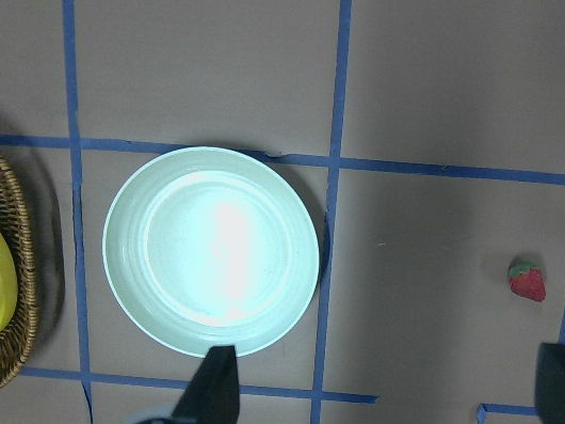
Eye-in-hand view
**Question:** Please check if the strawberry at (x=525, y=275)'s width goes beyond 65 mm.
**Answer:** no

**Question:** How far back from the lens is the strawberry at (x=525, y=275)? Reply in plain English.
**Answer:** The strawberry at (x=525, y=275) has a depth from the camera of 44.6 cm.

